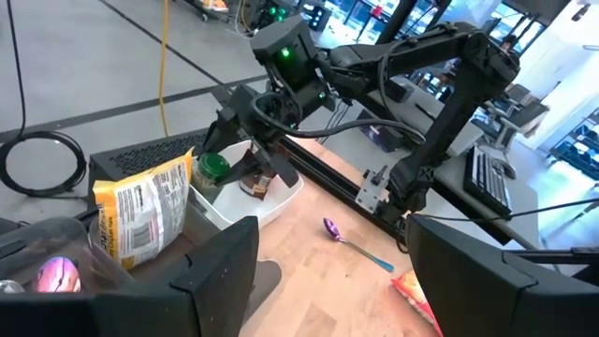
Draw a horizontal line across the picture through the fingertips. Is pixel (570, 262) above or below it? Below
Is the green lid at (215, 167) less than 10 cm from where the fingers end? Nope
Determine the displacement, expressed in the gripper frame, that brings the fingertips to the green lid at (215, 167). 13.3 cm left; 8.4 cm down; 30.6 cm forward
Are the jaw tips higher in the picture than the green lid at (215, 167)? Nope
